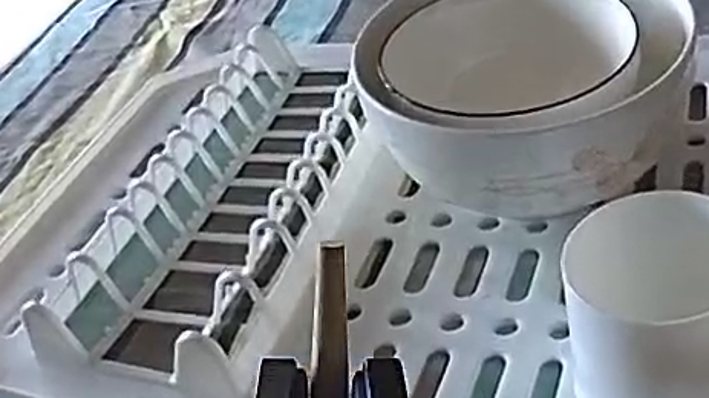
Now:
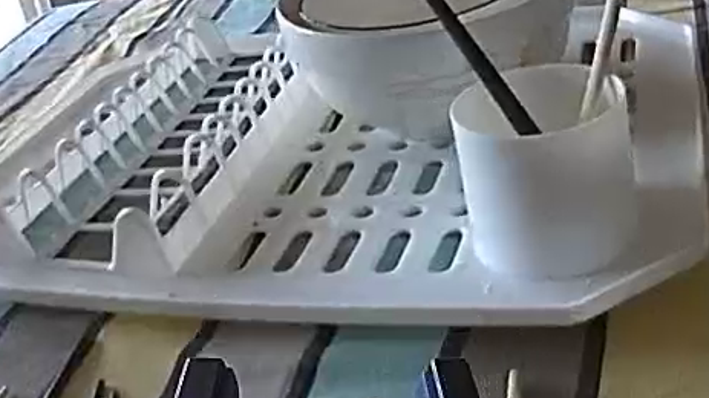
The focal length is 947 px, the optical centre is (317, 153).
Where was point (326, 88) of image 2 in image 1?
[407, 156]
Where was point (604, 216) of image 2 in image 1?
out of view
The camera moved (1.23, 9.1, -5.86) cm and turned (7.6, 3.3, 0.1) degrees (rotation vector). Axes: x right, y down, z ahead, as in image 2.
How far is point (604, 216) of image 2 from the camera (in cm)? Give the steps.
Match in image 1: out of view, so can't triangulate
Estimated depth ≈ 33.5 cm
